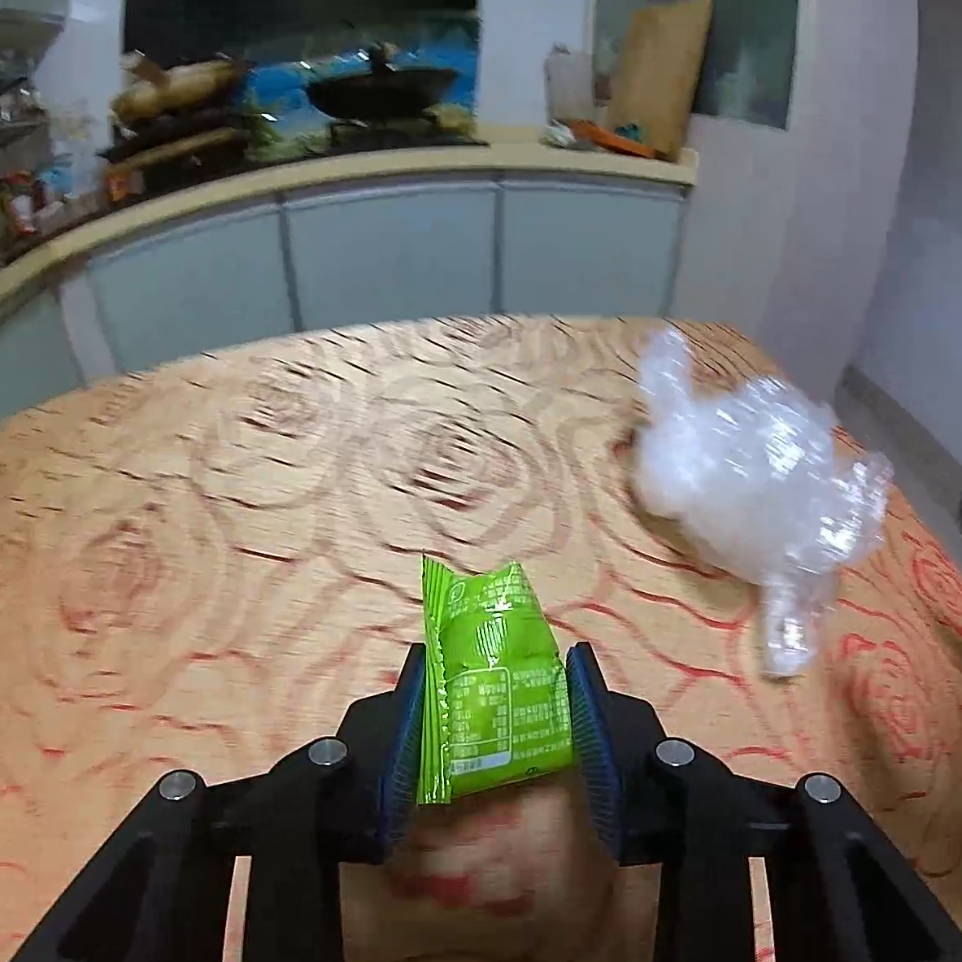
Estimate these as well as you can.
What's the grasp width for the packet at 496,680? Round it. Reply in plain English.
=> To fit around the packet at 496,680, the fingers should spread 3 centimeters.
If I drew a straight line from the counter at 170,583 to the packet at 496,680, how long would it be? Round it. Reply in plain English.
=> distance from the counter at 170,583 to the packet at 496,680 is roughly 15 centimeters
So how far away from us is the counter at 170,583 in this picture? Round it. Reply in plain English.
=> From where the picture was taken, the counter at 170,583 is about 17 centimeters away.
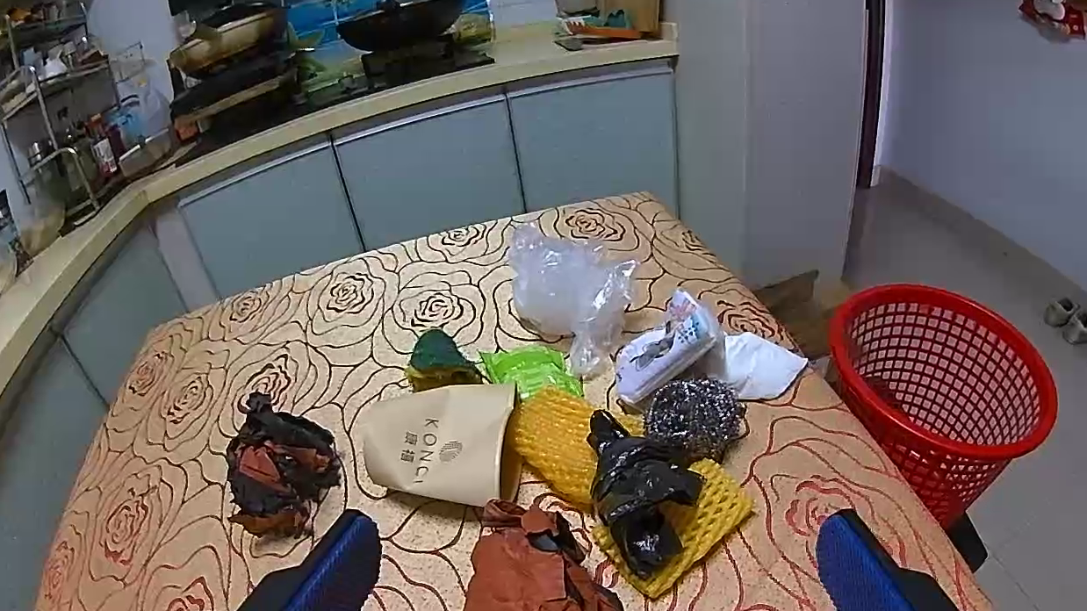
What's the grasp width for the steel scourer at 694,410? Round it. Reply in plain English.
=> To fit around the steel scourer at 694,410, the fingers should spread 6 centimeters.
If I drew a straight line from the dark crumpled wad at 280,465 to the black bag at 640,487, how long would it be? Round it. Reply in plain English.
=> distance from the dark crumpled wad at 280,465 to the black bag at 640,487 is roughly 22 centimeters
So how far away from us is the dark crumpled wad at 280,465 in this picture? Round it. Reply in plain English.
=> From where the picture was taken, the dark crumpled wad at 280,465 is about 29 centimeters away.
